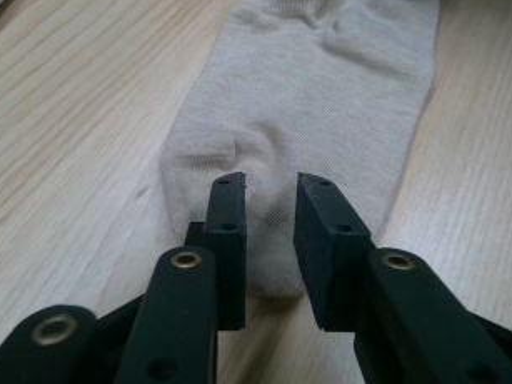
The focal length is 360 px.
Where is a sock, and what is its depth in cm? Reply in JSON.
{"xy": [304, 102], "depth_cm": 11.9}
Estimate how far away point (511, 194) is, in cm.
12.2
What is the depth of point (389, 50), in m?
0.131
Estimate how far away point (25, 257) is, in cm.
10.9
